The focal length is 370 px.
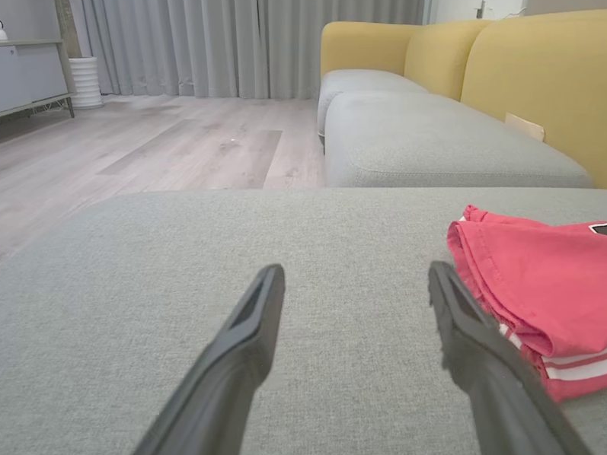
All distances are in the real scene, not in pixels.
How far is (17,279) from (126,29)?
12.947 ft

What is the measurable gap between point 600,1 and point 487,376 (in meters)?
1.641

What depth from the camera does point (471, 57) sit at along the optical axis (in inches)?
60.60

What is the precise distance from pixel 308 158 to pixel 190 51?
2368 mm

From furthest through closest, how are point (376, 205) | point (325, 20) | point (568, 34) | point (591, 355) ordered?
point (325, 20) > point (568, 34) > point (376, 205) > point (591, 355)

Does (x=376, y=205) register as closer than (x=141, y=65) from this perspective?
Yes

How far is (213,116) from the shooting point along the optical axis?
2899mm

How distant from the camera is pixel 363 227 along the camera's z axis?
0.391 metres

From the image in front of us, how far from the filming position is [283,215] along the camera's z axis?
1.413 feet

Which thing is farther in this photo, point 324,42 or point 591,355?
point 324,42

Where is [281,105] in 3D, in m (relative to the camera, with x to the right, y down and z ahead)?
(-0.187, -1.085, 3.391)

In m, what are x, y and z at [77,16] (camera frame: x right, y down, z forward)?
(-1.962, -1.845, 3.492)

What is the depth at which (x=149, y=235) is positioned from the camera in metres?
0.408

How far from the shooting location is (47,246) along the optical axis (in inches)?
16.42

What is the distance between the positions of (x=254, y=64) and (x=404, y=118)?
3.034 m

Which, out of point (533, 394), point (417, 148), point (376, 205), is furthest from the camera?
point (417, 148)

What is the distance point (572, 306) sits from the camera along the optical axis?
0.743 feet

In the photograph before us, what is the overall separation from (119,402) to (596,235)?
1.229ft

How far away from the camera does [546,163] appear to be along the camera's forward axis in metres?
0.736

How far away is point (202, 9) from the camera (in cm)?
348.4

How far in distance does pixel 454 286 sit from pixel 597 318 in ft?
0.654

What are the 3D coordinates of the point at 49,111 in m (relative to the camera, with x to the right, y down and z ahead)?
(-1.895, -0.872, 3.031)

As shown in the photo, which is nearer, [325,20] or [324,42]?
[324,42]
